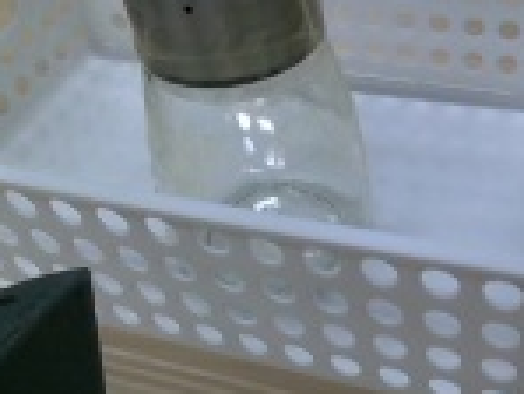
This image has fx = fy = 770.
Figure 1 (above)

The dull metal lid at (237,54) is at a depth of 19 cm.
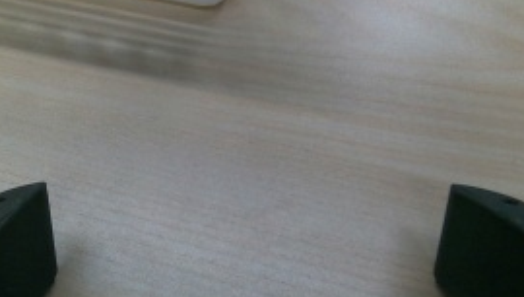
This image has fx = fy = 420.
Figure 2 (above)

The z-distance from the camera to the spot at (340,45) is 14 cm.
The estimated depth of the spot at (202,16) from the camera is 14 cm.
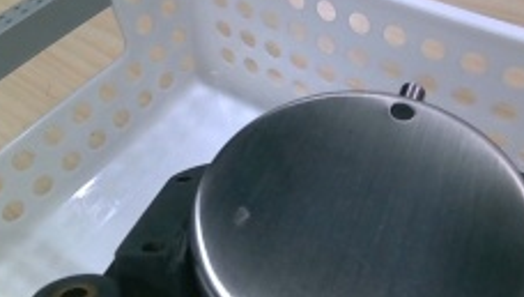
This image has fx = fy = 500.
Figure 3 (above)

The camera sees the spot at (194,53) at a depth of 24 cm.
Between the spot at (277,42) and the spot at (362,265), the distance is 16 cm.
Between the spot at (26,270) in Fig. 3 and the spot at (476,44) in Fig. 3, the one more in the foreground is the spot at (476,44) in Fig. 3.
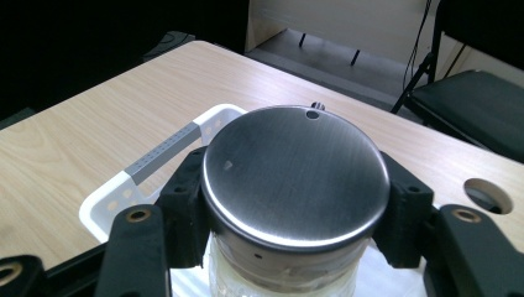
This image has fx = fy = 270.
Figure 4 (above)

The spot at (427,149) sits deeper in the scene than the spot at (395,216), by 29 cm.
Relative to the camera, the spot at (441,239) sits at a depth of 6 cm.
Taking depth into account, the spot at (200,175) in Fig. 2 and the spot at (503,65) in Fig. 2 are 10 cm apart.
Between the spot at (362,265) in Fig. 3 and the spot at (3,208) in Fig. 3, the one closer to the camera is the spot at (362,265) in Fig. 3.
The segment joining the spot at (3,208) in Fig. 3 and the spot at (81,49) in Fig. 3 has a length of 12 cm.
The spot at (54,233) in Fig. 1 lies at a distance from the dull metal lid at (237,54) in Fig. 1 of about 7 cm.
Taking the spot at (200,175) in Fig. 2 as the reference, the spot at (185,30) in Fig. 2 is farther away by 3 cm.
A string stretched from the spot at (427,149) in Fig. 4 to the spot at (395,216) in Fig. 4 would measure 35 cm.
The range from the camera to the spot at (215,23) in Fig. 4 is 127 cm.
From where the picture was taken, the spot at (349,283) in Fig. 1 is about 18 cm away.
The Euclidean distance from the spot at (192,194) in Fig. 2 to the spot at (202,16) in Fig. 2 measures 7 cm.
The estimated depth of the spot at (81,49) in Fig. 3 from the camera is 29 cm.
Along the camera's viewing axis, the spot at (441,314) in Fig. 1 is 17 cm out.
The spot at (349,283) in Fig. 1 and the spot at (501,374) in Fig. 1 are 4 cm apart.
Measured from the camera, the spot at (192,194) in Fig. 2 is 11 cm away.
